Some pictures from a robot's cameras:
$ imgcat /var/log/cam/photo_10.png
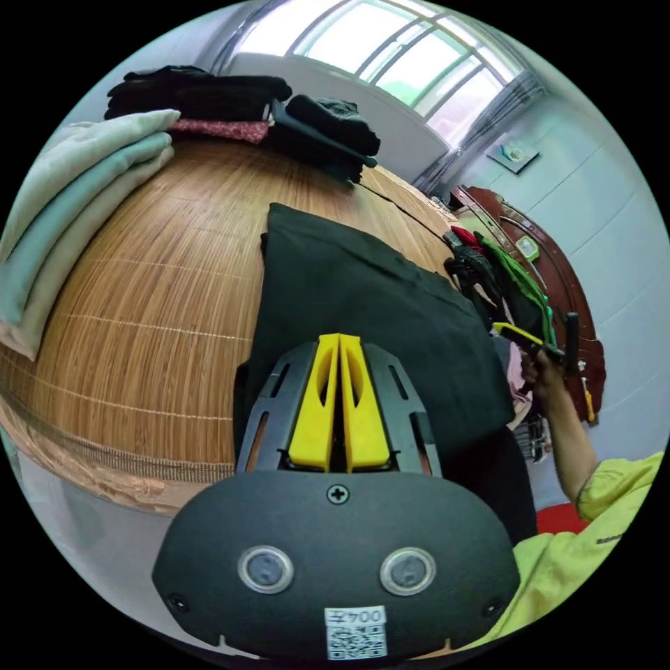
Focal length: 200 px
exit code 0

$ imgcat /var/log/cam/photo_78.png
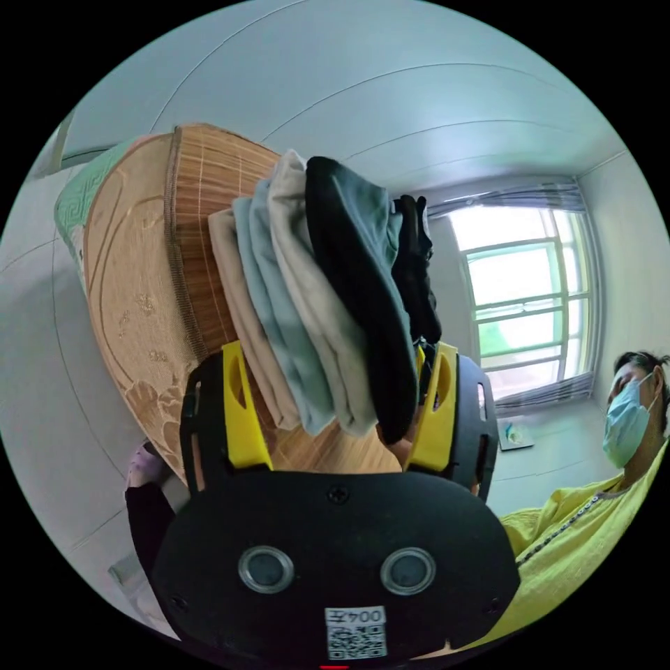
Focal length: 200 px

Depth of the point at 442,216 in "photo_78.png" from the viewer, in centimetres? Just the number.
210.0

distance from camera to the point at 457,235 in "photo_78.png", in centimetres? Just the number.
210.3

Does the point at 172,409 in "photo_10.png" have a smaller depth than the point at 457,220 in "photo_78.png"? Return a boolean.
True

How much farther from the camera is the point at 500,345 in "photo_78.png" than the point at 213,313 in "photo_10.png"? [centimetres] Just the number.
208.9

